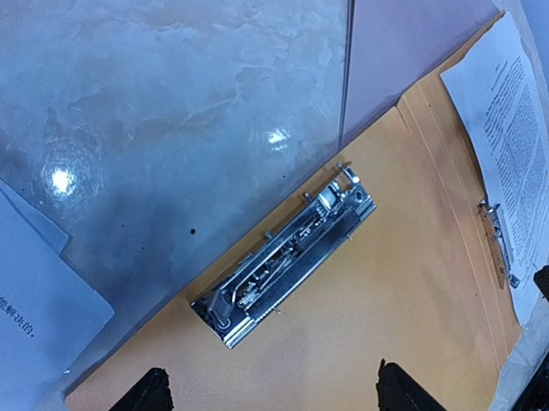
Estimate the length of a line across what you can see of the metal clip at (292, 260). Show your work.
Actual span ≈ 2.6 cm
Endpoints: (267, 234), (307, 276)
Span in pixels = sqrt((307 - 267)^2 + (276 - 234)^2) = 58 px
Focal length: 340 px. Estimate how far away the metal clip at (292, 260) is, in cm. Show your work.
Depth = focal length * actual span / span in pixels = 340 * 2.6 / 58 = 15.2 cm
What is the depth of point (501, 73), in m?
0.261
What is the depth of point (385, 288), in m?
0.183
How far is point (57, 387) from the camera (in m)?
0.104
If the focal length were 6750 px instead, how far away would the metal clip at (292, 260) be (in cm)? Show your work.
Depth = focal length * actual span / span in pixels = 6750 * 2.6 / 58 = 302.6 cm
